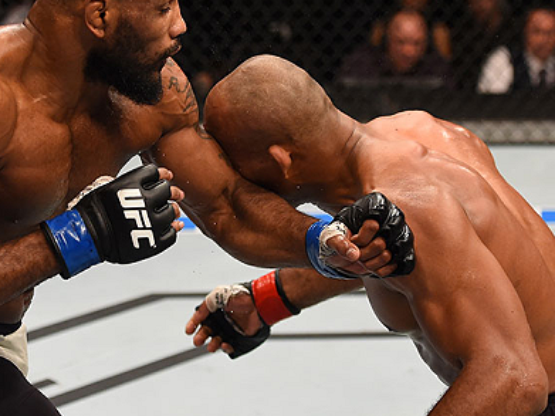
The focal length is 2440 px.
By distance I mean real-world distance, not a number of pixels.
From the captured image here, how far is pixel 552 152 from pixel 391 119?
19.6 ft

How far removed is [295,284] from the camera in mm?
4583

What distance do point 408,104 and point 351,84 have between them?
27 centimetres

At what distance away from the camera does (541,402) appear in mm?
3577

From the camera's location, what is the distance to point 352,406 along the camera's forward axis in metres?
5.65

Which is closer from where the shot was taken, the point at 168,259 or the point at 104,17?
the point at 104,17

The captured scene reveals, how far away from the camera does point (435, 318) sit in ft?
12.0

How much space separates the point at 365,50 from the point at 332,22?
0.82ft

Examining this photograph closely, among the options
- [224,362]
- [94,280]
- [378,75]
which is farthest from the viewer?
[378,75]

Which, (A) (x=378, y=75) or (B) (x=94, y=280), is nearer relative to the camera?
(B) (x=94, y=280)

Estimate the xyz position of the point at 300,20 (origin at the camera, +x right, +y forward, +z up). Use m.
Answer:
(0.10, 11.03, 0.85)

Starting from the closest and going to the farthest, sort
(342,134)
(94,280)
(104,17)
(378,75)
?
(104,17), (342,134), (94,280), (378,75)

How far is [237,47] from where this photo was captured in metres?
11.1

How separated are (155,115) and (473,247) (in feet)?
2.34

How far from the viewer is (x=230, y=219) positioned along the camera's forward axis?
4.41 metres

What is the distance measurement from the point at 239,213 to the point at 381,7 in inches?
261

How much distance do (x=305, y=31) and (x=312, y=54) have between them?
0.45 ft

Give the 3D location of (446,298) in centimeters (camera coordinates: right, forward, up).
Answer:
(25, 362, -13)

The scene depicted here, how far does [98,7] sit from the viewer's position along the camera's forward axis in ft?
11.5

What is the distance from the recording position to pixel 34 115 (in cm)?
363

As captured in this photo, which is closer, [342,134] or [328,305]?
[342,134]

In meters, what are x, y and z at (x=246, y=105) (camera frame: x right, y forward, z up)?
(-0.05, 4.18, 0.18)

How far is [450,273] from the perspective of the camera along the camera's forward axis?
142 inches
